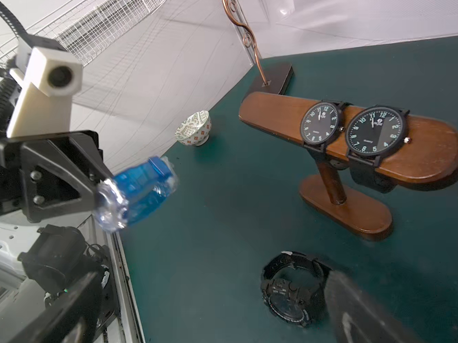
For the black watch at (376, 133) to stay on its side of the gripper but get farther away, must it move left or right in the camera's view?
Right.

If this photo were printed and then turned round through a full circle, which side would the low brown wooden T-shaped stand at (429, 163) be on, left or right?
Right.

